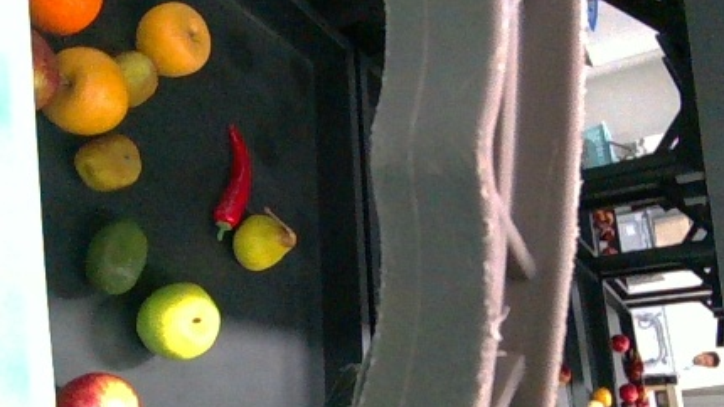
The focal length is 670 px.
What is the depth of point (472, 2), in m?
0.063
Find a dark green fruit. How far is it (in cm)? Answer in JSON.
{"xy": [118, 249], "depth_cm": 62.4}
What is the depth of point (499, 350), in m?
0.068
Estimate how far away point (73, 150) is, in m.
0.648
